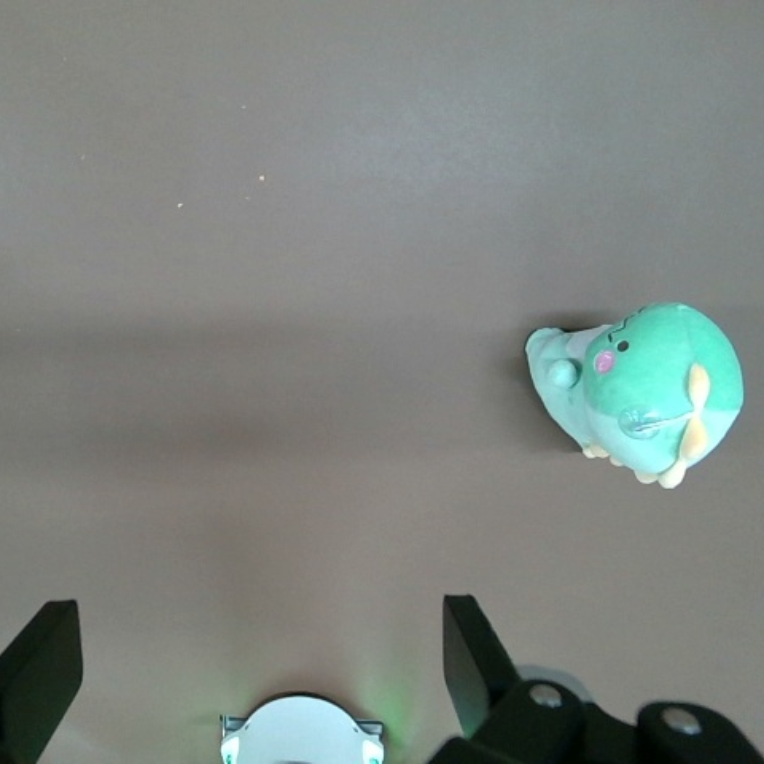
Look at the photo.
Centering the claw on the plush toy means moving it 249 mm to the right and 26 mm up.
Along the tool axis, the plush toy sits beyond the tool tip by 262 mm.
